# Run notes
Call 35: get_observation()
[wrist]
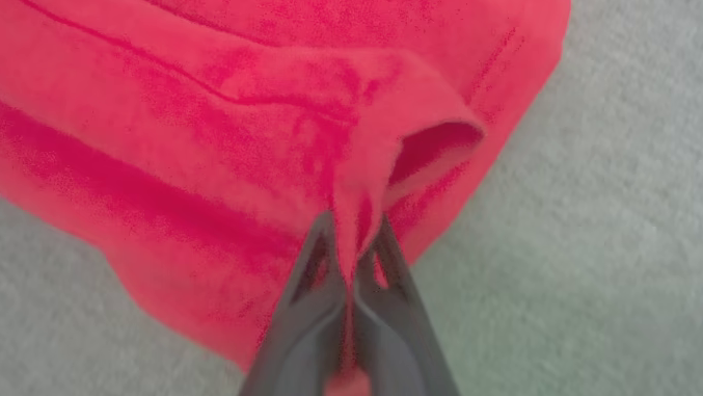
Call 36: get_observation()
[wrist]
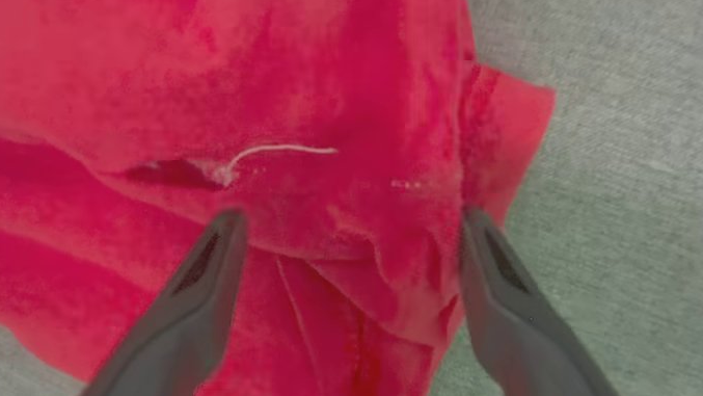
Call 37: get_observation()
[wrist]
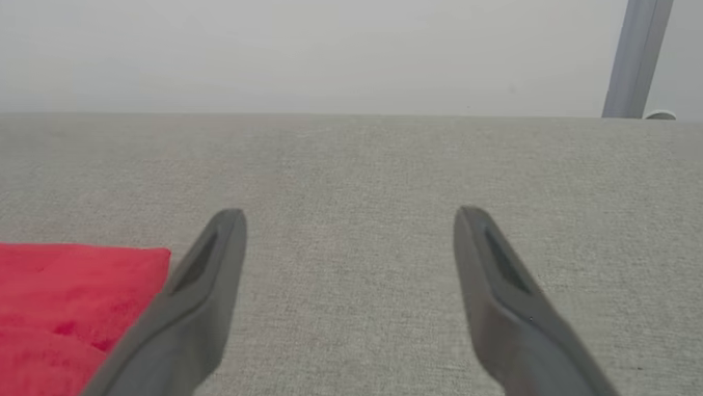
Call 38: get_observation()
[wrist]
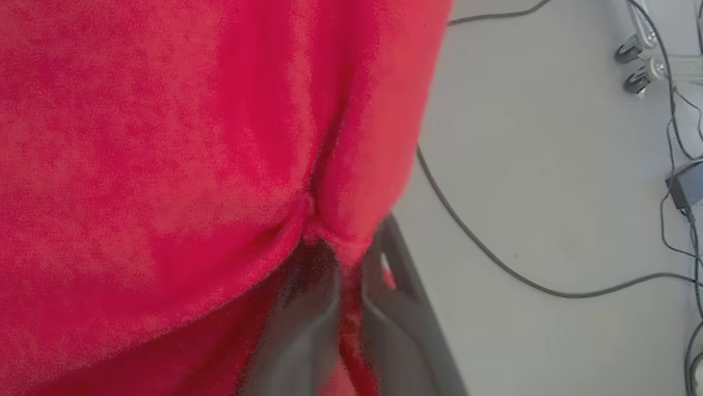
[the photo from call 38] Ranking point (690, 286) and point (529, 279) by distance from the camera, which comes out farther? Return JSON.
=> {"answer": "point (690, 286)"}
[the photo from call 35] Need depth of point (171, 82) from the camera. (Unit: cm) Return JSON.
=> {"answer_cm": 13.9}
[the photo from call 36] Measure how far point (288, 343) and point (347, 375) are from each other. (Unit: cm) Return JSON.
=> {"answer_cm": 1.6}
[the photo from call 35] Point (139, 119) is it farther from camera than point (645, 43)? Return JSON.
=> {"answer": false}
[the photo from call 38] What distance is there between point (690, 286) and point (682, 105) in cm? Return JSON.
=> {"answer_cm": 18.9}
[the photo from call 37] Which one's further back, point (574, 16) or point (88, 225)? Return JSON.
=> {"answer": "point (574, 16)"}
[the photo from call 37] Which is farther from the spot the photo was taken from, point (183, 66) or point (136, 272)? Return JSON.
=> {"answer": "point (183, 66)"}
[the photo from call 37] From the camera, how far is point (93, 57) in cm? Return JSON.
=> {"answer_cm": 58.9}
